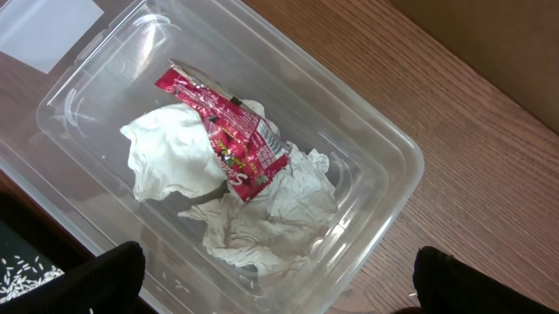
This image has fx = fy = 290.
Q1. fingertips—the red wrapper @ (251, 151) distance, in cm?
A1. 15.8 centimetres from the fingertips.

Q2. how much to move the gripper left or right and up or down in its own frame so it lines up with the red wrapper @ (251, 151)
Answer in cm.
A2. The alignment correction needed for the red wrapper @ (251, 151) in the end effector's frame is 2.5 centimetres to the left and 3.1 centimetres down.

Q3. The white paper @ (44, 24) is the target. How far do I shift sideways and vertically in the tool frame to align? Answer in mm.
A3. Move 202 millimetres to the left and 69 millimetres up.

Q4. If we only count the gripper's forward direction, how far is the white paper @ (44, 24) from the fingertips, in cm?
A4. I'd say 19.5 centimetres.

